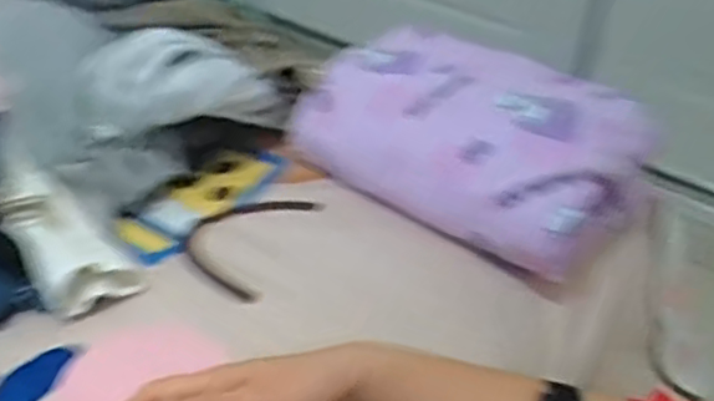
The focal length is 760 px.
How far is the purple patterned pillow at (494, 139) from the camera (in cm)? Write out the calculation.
Endpoints: (326, 69), (633, 209)
True size ≈ 32.9 cm
Size in pixels = √((633 - 326)² + (209 - 69)²) = 337 px
Distance from the camera = focal length · true size / size in pixels = 760 · 32.9 / 337 = 74.2 cm
